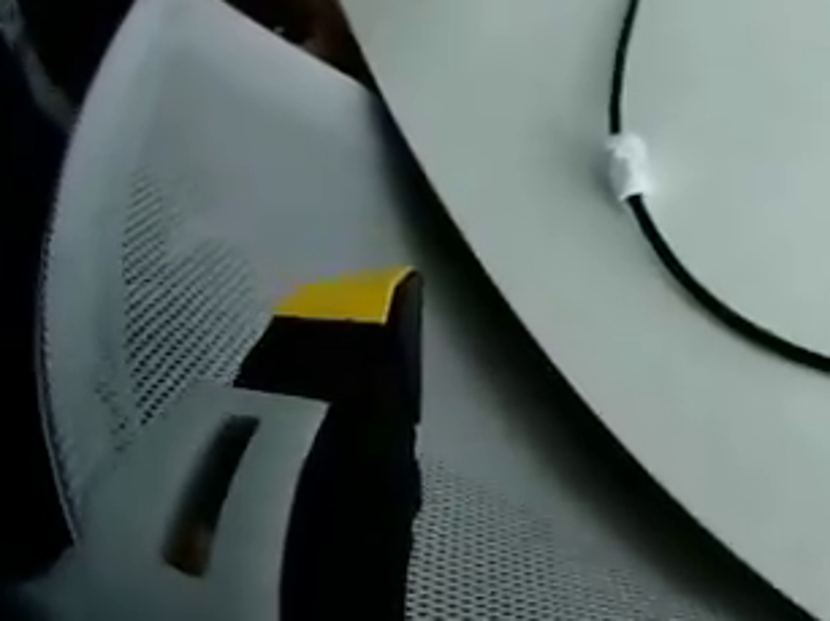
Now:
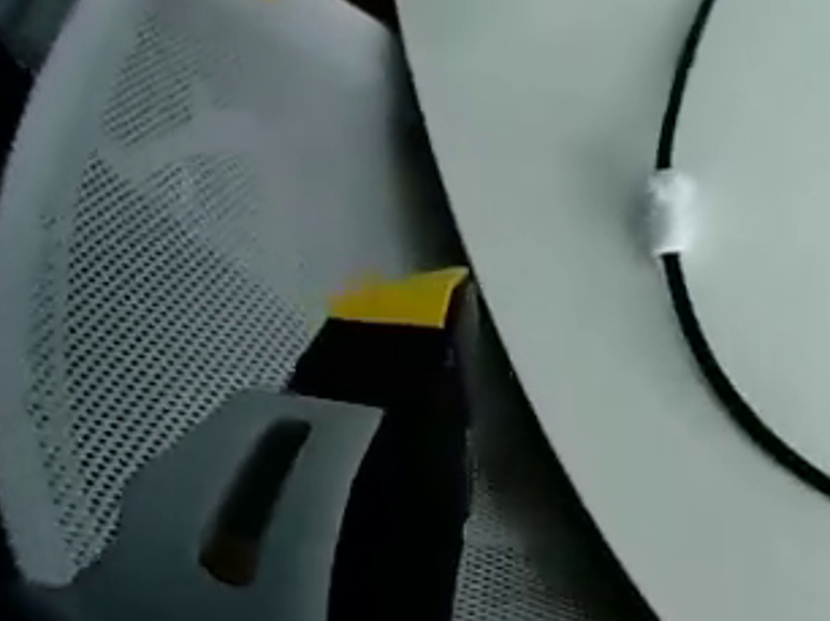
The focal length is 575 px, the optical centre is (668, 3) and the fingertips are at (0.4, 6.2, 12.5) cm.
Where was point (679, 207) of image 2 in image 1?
[635, 160]
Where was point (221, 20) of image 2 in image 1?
[220, 75]
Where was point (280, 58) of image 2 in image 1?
[271, 109]
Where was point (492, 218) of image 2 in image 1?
[477, 191]
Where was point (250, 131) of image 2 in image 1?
[260, 160]
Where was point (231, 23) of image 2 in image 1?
[231, 75]
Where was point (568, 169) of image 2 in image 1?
[534, 143]
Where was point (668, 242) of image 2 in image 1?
[630, 187]
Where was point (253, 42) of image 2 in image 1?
[248, 95]
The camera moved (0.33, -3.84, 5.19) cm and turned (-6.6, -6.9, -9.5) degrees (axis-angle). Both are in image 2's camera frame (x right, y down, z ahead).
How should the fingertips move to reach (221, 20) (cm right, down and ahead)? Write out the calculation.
Same point in image 1: (220, 75)
Lens distortion: too large to triangulate
Depth ≈ 21.6 cm
Right of the camera ≈ -21.6 cm
Down from the camera ≈ 0.8 cm
From the fingertips = (right, down, depth) − fingertips = (-21.6, 0.8, 21.6) − (0.4, 6.2, 12.5) = (-22.0, -5.4, 9.1) cm
Between the fingers? no
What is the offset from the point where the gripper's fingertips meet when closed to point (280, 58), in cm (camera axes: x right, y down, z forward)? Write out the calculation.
Same point in image 1: (271, 109)
Lens distortion: too large to triangulate
Depth ≈ 24.2 cm
Right of the camera ≈ -19.6 cm
Down from the camera ≈ 2.8 cm
From the fingertips = (right, down, depth) − fingertips = (-19.6, 2.8, 24.2) − (0.4, 6.2, 12.5) = (-20.0, -3.4, 11.7) cm
Between the fingers? no
